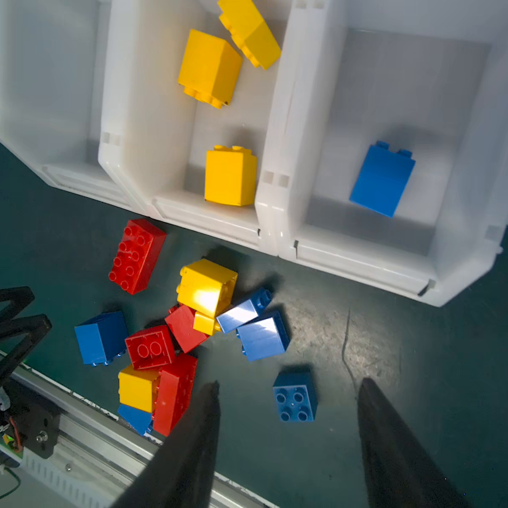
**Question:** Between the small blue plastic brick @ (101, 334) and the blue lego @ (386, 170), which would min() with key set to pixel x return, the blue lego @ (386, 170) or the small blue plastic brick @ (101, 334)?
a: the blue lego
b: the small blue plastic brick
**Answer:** b

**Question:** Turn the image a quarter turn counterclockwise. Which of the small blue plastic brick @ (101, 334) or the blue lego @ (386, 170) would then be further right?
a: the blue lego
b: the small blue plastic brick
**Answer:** b

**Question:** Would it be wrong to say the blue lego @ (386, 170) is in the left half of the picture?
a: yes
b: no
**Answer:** a

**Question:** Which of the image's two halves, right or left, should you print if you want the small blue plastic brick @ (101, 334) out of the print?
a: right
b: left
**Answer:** a

